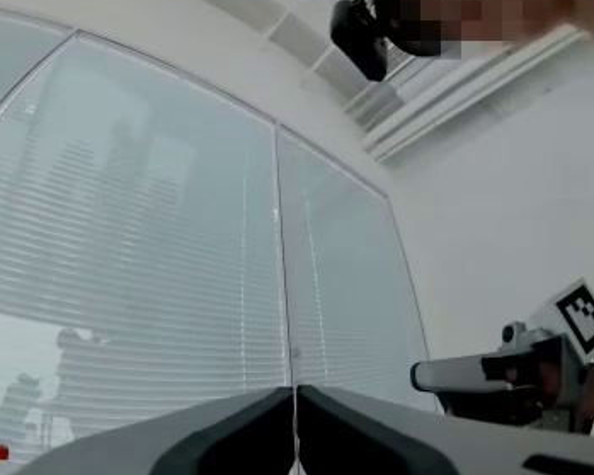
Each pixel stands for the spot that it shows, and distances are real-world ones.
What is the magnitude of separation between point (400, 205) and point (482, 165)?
0.722m

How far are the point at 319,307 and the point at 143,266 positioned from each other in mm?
658

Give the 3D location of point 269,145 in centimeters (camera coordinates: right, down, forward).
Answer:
(-13.7, -46.8, 128.2)

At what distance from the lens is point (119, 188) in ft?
2.252

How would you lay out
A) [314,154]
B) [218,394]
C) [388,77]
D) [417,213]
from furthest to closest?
[417,213], [388,77], [314,154], [218,394]

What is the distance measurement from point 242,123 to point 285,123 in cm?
31.9

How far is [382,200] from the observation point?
193.5 cm

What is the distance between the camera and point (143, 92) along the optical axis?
89.8 centimetres

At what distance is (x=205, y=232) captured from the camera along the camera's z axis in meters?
0.820

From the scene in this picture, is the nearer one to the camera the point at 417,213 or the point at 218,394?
the point at 218,394

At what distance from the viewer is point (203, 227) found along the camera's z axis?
2.703 ft

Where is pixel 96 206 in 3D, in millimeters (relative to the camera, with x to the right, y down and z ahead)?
(-558, -99, 616)

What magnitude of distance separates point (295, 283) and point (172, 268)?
46.1 centimetres

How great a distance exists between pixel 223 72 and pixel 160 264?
1.185m

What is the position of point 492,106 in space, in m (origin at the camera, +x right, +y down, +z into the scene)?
(1.643, -1.162, 1.793)

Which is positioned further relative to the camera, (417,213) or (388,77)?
(417,213)

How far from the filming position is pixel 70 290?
0.489 meters

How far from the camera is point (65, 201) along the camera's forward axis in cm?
56.0

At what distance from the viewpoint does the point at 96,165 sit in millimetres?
660

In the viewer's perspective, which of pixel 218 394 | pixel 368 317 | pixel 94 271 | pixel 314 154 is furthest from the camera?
pixel 314 154

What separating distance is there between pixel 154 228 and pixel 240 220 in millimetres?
320

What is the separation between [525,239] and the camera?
1.360 m
